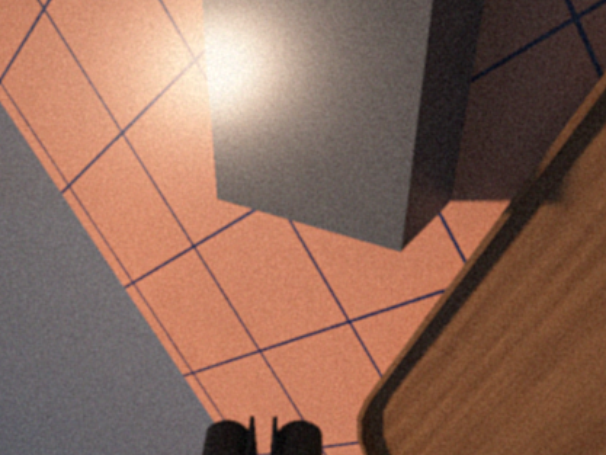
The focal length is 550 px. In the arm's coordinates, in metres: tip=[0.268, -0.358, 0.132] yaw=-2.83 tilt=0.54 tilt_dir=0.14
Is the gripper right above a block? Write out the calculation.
Block: at (342, 54)
Where the gripper would land: (425, 255)
Gap right in the picture ~ -0.012 m
Gap up in the picture ~ 0.066 m
Picture right, in the arm's axes = (cos(yaw), sin(yaw)) = (cos(-2.83), sin(-2.83)) = (-0.952, -0.307)
Picture up, in the arm's axes = (-sin(yaw), cos(yaw)) = (0.307, -0.952)
Move = gap right * picture right + gap up * picture up = -0.012 * (-0.952, -0.307) + 0.066 * (0.307, -0.952) = (0.032, -0.059) m
New position = tip + move = (0.268, -0.358) + (0.032, -0.059) = (0.300, -0.417) m
Length of the move = sqrt(0.032**2 + (-0.059)**2) = 0.067 m
Lined up (within 0.02 m)? 0.067 >= 0.02, so no
